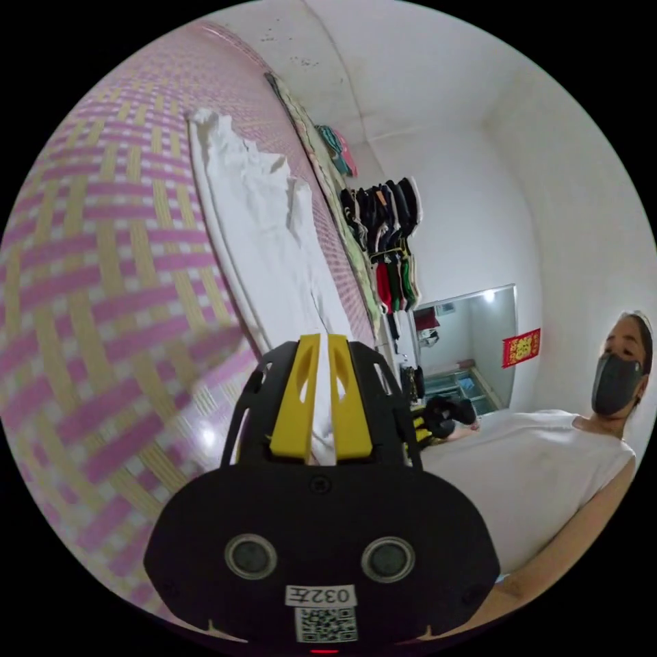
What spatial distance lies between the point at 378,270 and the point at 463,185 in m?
1.734

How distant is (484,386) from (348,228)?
4297mm

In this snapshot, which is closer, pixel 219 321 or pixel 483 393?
pixel 219 321

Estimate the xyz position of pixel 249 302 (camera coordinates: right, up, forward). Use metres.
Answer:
(-0.082, 0.033, 0.186)

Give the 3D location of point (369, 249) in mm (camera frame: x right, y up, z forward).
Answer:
(243, 519, 1088)

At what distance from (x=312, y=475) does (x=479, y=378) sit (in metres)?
5.006

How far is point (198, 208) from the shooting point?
141 millimetres

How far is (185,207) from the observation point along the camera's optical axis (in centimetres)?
12.5

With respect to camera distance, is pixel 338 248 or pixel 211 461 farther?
pixel 338 248

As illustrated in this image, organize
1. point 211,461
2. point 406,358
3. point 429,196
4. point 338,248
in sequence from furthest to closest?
point 406,358 > point 429,196 > point 338,248 > point 211,461

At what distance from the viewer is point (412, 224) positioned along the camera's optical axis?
0.837 meters

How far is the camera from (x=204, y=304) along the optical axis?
0.139 m

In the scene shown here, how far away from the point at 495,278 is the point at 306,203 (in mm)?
2239

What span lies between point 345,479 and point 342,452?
13 millimetres

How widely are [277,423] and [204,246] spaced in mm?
169

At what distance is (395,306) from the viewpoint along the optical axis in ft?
3.303

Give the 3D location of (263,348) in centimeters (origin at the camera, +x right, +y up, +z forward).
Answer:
(-6.8, -1.4, 19.4)

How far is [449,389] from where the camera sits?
156.71 inches

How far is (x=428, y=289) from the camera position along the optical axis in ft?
6.122

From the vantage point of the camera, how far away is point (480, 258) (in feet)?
5.146

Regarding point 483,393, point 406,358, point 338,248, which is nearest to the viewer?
point 338,248

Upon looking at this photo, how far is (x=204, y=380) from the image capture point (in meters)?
0.125

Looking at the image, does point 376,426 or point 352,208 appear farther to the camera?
point 352,208
